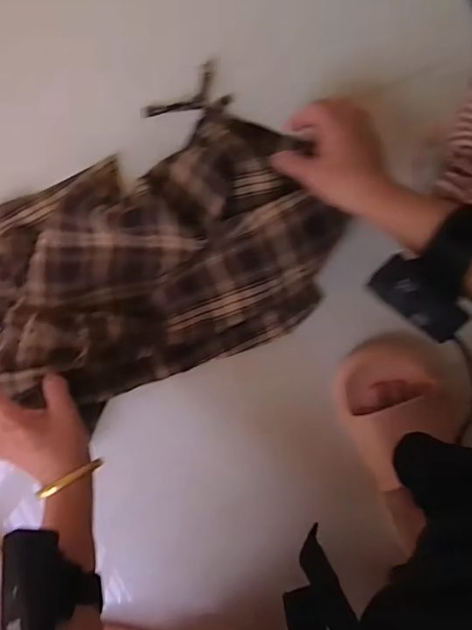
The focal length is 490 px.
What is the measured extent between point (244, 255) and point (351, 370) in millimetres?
169

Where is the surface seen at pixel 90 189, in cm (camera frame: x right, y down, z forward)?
(-14.7, -12.7, 48.6)

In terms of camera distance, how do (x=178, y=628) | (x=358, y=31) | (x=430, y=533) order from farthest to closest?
(x=358, y=31)
(x=178, y=628)
(x=430, y=533)

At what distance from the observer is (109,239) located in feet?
1.630

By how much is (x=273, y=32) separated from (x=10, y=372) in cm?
56.9

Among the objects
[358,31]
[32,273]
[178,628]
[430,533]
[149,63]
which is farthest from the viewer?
[149,63]

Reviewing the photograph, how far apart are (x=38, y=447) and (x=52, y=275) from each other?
0.180 m

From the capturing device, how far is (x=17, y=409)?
398 millimetres

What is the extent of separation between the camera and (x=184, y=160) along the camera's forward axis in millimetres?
486

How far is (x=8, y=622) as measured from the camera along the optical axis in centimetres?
29.7

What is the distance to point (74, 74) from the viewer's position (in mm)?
729

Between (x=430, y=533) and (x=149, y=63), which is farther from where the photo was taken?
(x=149, y=63)

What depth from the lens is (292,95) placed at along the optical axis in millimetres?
682

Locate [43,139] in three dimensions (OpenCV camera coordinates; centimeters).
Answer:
(-29.8, -27.2, 73.6)

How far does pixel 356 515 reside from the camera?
21.19 inches

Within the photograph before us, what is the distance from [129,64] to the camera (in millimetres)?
740

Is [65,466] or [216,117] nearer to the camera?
[65,466]

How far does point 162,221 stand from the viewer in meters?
0.470

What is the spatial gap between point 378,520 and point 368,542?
1.04 inches

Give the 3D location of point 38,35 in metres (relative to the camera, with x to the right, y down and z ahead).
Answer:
(-0.289, -0.407, 0.691)

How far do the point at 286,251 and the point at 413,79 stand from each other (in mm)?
271

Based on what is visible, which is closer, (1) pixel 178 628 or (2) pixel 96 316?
(2) pixel 96 316

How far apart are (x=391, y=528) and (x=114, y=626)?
12.58 inches
